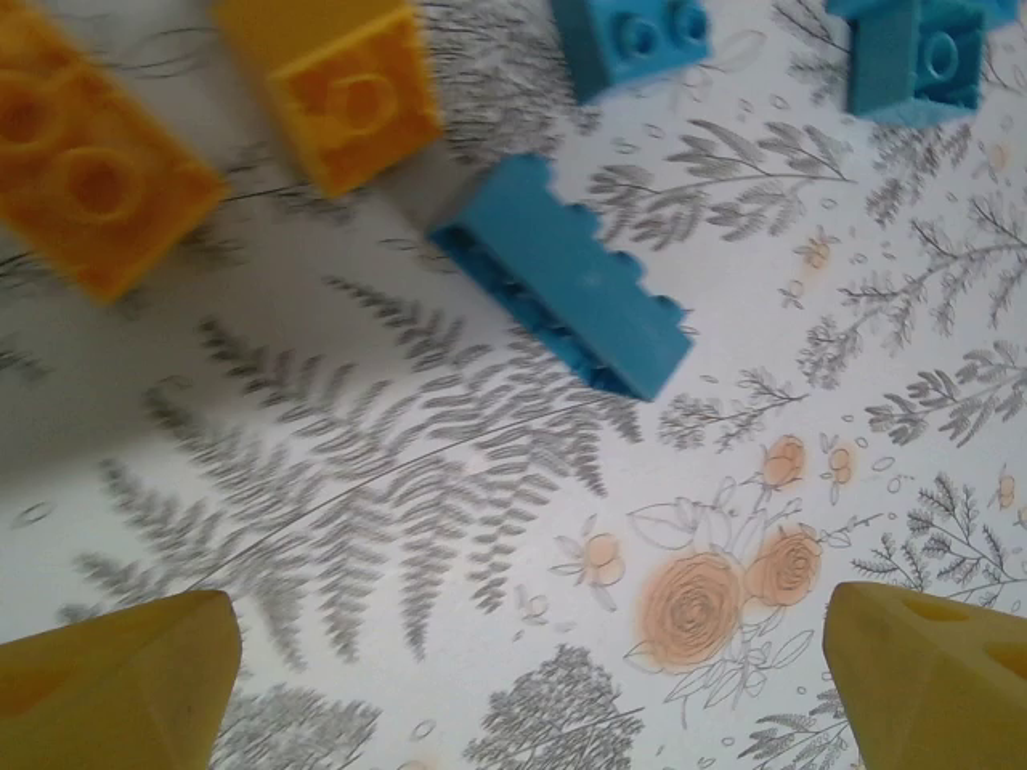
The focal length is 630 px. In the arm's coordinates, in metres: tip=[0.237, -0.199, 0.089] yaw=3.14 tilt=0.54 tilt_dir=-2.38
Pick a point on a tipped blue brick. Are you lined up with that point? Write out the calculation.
Tipped blue brick: pixel (562, 297)
Going straight down, the gripper lands at: (413, 498)
Gap right in the image ≈ 0.027 m
Gap up in the image ≈ 0.050 m
Image right, in the arm's axes = (cos(yaw), sin(yaw)) = (cos(3.14), sin(3.14)) = (-1.000, 0.002)
Image up, in the arm's axes = (-sin(yaw), cos(yaw)) = (-0.002, -1.000)
Move = gap right × image right + gap up × image up = 0.027 × (-1.000, 0.002) + 0.050 × (-0.002, -1.000) = (-0.027, -0.050) m
Target = tip + move = (0.237, -0.199) + (-0.027, -0.050) = (0.210, -0.249) m
Distance to move = √((-0.027)² + (-0.050)²) = 0.057 m
Lined up (within 0.02 m)? 0.057 ≥ 0.02, so no
